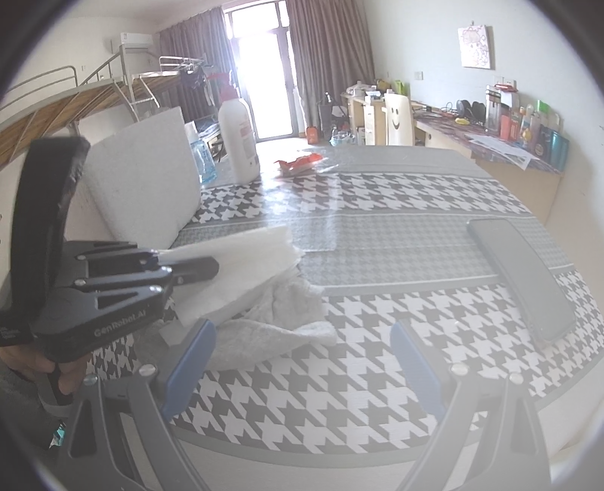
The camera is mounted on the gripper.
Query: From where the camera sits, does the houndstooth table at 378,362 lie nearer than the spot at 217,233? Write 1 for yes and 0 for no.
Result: 1
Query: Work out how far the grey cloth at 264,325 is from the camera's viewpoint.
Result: roughly 13.7 cm
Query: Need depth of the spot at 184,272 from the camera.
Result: roughly 14.8 cm
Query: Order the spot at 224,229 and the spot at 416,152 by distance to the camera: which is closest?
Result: the spot at 224,229
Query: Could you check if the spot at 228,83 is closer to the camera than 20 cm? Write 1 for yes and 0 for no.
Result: 0
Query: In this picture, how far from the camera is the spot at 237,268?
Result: roughly 18.1 cm
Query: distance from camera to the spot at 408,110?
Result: roughly 75.2 cm
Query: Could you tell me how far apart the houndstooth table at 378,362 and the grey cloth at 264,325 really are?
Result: roughly 7.6 cm
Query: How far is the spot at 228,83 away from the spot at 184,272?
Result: roughly 30.9 cm
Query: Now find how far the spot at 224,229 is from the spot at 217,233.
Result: roughly 1.1 cm
